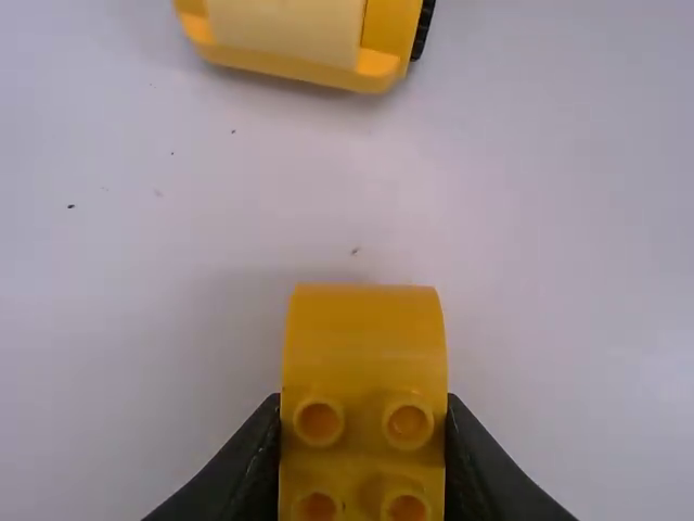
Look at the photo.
the yellow block at pixel (363, 350) relative to the jaws, all three axes please Answer: Right: 0.1 cm; up: 2.2 cm; back: 0.3 cm
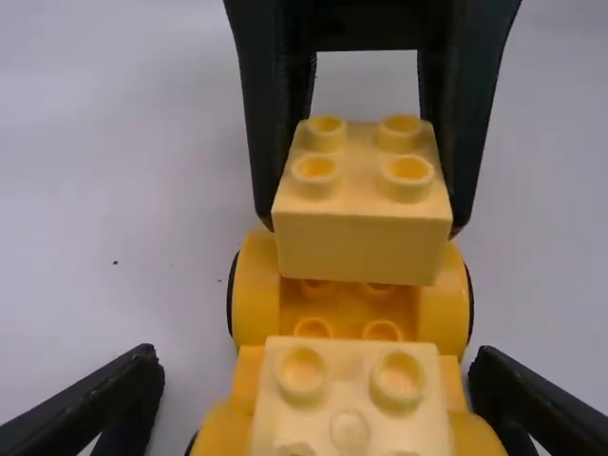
the pale block at pixel (362, 252) relative to the jaws, all three axes please Answer: Right: 0.9 cm; up: 3.6 cm; back: 0.5 cm
